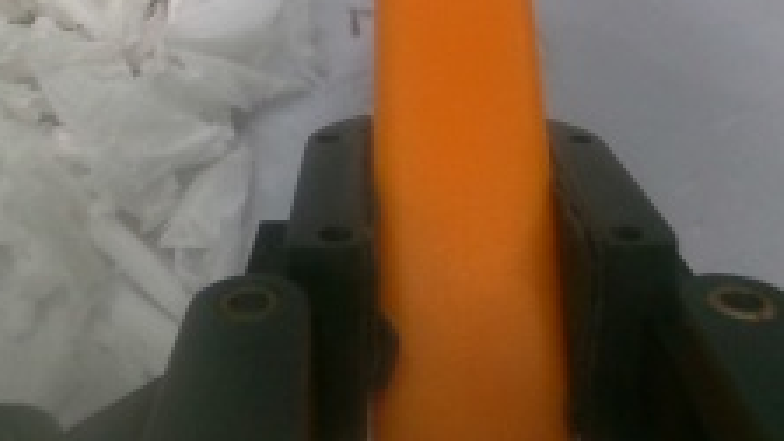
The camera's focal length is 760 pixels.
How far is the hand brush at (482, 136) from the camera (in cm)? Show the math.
True size: about 2.1 cm
Endpoints: (376, 136), (547, 136)
Size in pixels = 547 - 376 = 171 px
Distance from the camera = focal length * true size / size in pixels = 760 * 2.1 / 171 = 9.3 cm
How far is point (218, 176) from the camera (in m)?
0.17
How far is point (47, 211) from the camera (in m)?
0.16
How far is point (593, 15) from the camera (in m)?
0.18
